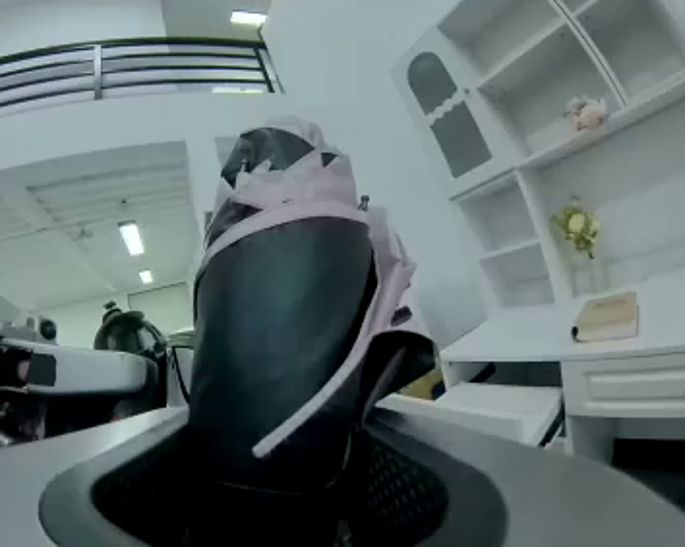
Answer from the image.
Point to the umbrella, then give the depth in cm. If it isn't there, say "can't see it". (277, 323), 9 centimeters
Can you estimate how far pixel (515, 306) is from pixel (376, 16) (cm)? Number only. 170
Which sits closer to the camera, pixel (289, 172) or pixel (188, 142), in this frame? pixel (289, 172)
